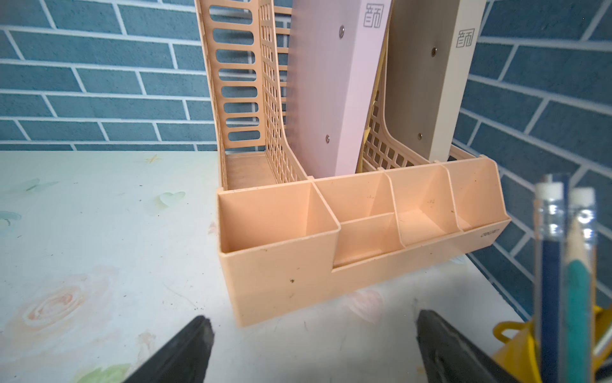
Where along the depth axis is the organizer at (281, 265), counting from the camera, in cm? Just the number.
15.1
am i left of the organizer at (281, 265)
No
